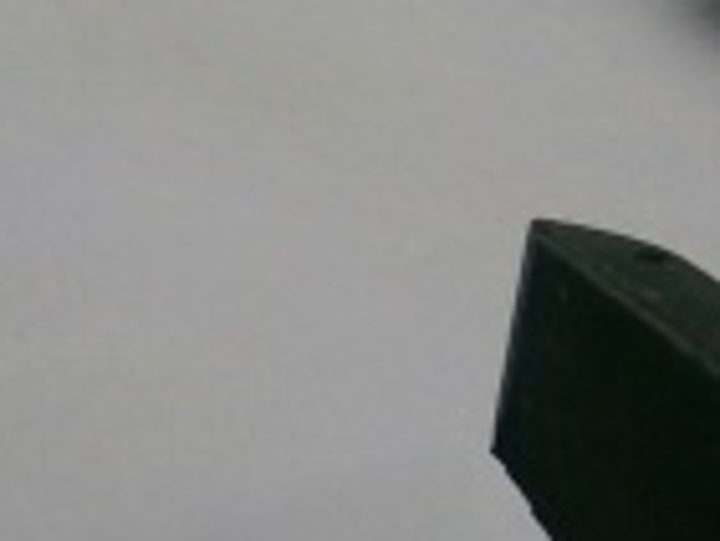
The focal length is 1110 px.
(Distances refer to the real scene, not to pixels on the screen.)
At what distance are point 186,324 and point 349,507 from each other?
1.66 inches

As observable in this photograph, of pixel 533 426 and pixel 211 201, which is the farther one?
pixel 211 201

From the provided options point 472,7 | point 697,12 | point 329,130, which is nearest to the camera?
point 329,130

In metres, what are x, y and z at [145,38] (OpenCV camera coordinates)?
(-0.049, -0.052, 0.250)

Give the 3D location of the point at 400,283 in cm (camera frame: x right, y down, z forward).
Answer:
(0.6, 0.3, 21.1)

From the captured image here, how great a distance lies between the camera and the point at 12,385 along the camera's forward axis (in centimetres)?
16.2

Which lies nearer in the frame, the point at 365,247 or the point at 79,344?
the point at 79,344

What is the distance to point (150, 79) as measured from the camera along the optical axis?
238 millimetres

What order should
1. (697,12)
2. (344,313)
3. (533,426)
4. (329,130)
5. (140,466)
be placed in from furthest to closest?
(697,12)
(329,130)
(344,313)
(140,466)
(533,426)

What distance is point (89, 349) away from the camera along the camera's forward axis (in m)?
0.173

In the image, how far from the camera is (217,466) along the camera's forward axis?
0.163 metres

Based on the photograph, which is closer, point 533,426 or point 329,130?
point 533,426

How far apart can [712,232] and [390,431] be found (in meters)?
0.106

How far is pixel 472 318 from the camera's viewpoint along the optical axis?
209 millimetres

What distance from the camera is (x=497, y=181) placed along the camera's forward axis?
0.810 feet

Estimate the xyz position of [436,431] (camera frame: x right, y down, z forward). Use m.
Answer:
(0.012, 0.026, 0.184)

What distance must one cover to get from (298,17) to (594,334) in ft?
0.628

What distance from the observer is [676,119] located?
29.0 cm

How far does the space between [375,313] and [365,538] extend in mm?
50

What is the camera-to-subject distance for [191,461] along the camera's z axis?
0.163 meters

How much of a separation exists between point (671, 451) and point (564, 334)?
1.7 cm

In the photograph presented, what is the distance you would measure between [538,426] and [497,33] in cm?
20.4

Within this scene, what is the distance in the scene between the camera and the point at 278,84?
0.251 m
